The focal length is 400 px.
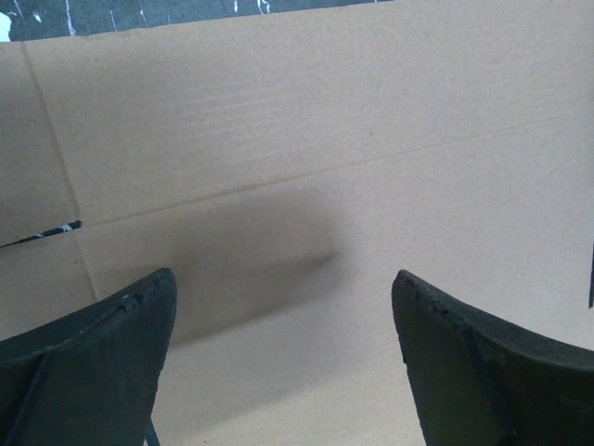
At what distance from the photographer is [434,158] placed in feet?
0.589

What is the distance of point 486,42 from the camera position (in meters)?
0.176

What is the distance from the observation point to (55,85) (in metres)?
0.123

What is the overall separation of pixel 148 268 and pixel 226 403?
0.070 meters

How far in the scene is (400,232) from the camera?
182mm

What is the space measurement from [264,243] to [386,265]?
59 mm

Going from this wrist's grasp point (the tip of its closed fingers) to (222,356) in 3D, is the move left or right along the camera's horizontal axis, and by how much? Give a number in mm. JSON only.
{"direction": "left", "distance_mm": 25}

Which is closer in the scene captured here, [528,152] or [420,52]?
[420,52]

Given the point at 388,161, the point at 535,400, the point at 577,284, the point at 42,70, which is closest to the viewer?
the point at 535,400

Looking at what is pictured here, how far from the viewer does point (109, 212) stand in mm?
136

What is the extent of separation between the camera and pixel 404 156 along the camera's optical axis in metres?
0.173

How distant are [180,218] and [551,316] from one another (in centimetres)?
21.8

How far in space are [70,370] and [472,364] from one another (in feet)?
0.264

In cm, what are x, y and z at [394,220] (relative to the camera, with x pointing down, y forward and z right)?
(-0.1, 17.9, 4.3)

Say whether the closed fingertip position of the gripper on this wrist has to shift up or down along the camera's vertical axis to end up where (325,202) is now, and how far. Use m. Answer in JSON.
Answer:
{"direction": "up", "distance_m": 0.028}

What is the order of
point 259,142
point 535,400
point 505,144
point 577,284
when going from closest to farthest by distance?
point 535,400, point 259,142, point 505,144, point 577,284

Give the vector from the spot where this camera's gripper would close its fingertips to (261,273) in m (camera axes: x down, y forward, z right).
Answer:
(0.001, 0.013, -0.009)

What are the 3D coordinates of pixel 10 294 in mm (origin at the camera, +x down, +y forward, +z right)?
(24, 131, -96)

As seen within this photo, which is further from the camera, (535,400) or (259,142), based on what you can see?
(259,142)

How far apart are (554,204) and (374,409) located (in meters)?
0.143

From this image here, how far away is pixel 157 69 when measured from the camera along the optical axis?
0.433ft

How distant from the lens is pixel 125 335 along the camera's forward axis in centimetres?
10.0

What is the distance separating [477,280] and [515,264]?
2.6 centimetres

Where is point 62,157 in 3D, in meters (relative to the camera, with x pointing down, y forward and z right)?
(-0.021, 0.128, -0.076)

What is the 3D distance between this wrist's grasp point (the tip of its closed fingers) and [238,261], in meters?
0.020

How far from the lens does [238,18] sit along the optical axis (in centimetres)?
13.8

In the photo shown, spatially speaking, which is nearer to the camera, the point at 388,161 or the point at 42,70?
the point at 42,70
